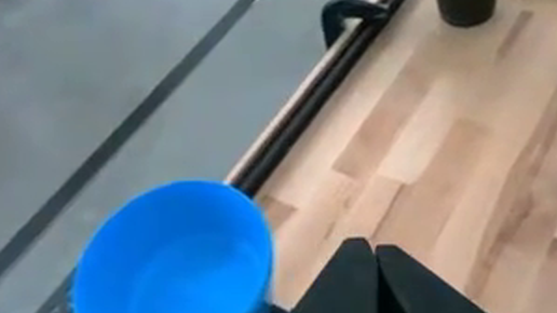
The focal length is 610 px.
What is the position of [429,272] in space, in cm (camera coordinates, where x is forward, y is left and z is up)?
(9.0, -2.3, -1.8)

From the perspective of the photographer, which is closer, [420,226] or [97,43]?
[420,226]

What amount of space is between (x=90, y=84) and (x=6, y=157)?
0.377 metres

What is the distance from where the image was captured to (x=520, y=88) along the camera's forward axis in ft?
1.995

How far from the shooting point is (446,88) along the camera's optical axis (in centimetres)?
63.4

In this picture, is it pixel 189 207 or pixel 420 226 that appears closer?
pixel 189 207

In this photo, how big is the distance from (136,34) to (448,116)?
6.351 feet

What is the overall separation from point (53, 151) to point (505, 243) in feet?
5.910

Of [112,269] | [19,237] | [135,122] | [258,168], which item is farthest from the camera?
[135,122]

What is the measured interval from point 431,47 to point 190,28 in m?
1.732

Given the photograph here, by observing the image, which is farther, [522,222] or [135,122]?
[135,122]

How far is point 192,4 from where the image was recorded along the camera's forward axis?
7.868 ft

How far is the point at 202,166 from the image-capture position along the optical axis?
71.71 inches

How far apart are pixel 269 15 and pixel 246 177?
170.5cm

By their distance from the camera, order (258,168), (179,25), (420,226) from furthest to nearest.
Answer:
(179,25) → (258,168) → (420,226)

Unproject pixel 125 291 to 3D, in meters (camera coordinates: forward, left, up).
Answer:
(0.384, 0.095, -0.085)

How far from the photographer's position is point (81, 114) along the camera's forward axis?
213.2cm

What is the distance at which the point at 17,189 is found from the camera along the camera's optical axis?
6.474 ft

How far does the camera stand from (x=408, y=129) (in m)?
0.612

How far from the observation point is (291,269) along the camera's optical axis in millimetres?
546

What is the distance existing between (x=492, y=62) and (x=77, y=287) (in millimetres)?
485

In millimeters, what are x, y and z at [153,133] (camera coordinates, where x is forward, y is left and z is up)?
(1980, 396, 75)

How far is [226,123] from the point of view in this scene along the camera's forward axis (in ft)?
6.284
